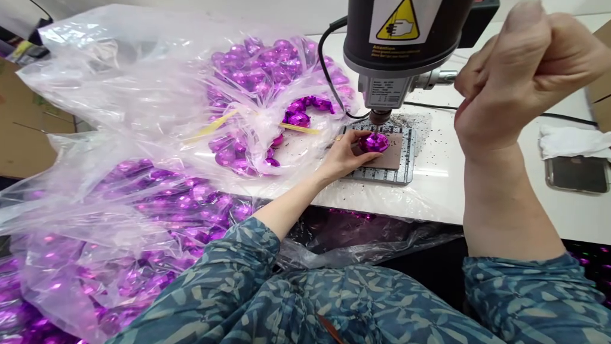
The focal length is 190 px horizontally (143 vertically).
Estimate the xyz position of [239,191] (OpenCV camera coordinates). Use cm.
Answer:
(-15.6, 6.1, 46.2)

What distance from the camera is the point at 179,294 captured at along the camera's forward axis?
0.663 ft

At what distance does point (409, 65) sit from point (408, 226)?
0.483m

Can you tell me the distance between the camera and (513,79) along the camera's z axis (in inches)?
4.03

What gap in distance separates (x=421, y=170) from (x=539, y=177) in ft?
0.702

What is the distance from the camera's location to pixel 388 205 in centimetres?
36.8

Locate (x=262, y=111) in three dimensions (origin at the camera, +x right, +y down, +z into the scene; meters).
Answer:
(-0.093, -0.177, 0.427)

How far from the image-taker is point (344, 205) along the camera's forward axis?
39.0cm

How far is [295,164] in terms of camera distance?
1.331 feet

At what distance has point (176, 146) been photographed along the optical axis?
0.376 metres

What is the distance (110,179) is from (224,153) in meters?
0.256

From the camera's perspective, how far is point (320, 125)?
1.587 feet

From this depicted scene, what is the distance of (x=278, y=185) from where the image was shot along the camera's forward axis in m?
0.427

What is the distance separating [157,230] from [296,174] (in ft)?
0.903

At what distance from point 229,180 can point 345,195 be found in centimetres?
27.5

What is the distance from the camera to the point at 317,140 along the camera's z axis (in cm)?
41.7

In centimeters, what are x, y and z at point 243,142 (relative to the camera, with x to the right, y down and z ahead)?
(-13.1, -8.4, 41.6)
